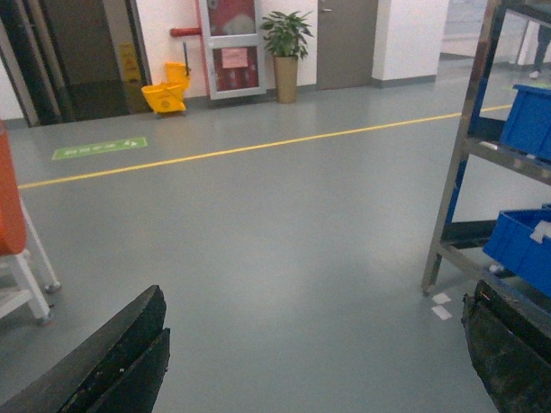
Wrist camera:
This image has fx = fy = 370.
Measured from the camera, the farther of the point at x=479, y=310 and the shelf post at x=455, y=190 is the shelf post at x=455, y=190.
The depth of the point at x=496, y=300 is 9 cm.
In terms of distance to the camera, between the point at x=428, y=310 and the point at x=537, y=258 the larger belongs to the point at x=428, y=310.
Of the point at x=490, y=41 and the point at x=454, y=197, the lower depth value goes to the point at x=490, y=41.
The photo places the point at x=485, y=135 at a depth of 117 cm.
